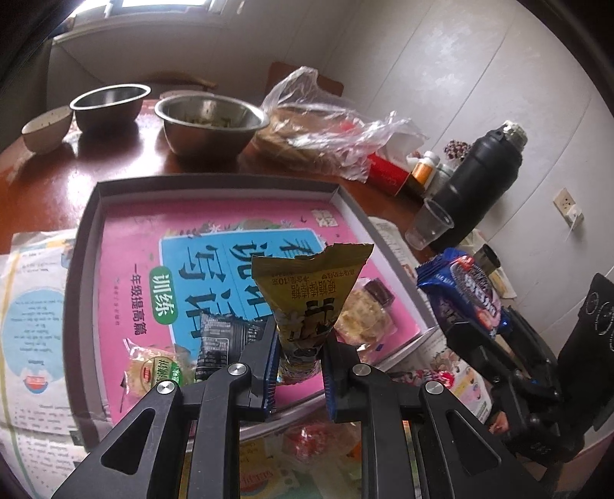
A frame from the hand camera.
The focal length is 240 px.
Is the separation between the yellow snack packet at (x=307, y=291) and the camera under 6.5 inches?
yes
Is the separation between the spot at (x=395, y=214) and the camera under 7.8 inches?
no
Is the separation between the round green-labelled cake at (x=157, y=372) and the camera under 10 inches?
yes
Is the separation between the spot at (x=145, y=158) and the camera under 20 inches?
yes
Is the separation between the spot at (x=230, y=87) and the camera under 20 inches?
no
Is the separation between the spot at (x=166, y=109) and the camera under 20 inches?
yes
